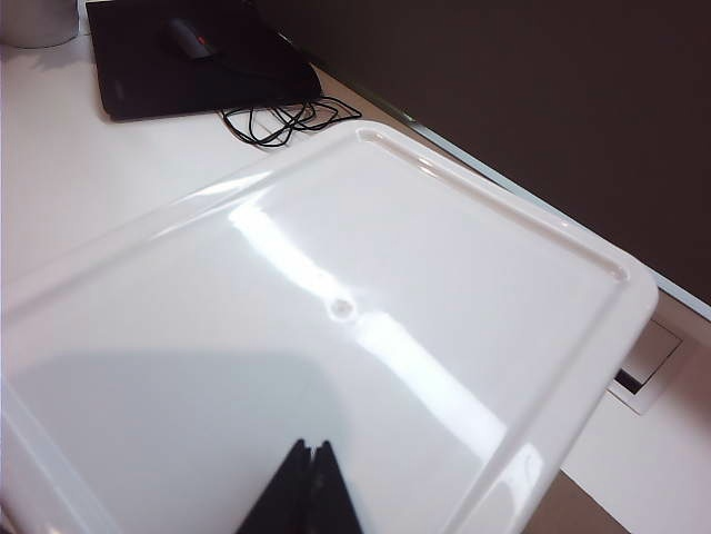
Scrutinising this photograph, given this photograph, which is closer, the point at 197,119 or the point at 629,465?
the point at 629,465

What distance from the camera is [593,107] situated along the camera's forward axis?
0.47 metres

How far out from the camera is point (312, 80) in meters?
0.72

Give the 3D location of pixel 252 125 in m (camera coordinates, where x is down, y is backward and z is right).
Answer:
(-0.183, -0.663, -0.143)

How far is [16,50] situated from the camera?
74.4 cm

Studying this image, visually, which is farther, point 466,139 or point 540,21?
point 466,139

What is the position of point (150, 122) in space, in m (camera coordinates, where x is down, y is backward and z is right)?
(-0.181, -0.644, -0.268)

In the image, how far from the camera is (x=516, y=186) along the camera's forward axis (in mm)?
589

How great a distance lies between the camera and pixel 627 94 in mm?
441

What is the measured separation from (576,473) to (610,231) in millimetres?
256

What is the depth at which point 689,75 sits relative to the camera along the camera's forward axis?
398 mm

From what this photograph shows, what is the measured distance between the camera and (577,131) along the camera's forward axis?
1.622ft

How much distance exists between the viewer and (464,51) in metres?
0.55

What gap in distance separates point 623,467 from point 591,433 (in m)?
0.03

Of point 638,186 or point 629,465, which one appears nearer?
point 629,465

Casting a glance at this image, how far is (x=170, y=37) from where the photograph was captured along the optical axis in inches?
29.12

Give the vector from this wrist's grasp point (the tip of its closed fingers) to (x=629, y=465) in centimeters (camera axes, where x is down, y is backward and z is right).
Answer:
(11.4, -28.8, 21.1)

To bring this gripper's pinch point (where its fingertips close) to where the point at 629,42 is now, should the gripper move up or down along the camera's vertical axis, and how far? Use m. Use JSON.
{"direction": "up", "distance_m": 0.221}

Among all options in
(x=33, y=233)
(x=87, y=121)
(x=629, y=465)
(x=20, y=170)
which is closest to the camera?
(x=629, y=465)

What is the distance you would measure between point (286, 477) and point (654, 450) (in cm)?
40.7

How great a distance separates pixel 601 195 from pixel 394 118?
308mm

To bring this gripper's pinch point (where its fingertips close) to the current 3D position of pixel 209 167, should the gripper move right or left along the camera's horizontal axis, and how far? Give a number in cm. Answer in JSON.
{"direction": "left", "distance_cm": 16.9}

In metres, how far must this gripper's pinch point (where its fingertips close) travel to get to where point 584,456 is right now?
0.36

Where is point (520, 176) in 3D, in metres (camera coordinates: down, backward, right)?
(-0.101, -0.574, 0.180)

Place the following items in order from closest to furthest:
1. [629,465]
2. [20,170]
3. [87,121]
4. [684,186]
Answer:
[629,465] → [684,186] → [20,170] → [87,121]

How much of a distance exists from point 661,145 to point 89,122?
2.069 feet

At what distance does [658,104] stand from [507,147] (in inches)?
6.54
